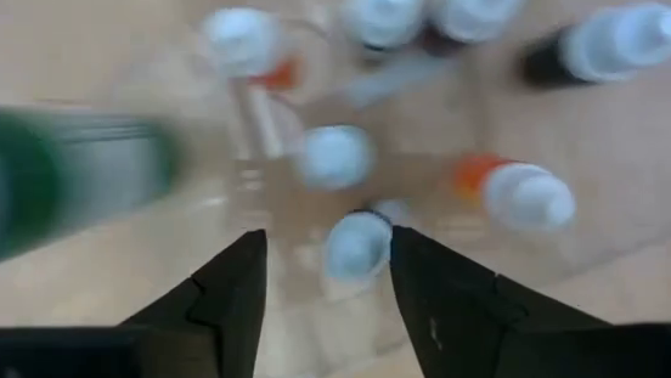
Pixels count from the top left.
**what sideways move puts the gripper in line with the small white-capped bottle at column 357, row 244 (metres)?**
0.011 right

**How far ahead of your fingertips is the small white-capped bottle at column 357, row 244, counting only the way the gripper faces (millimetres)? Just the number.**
9

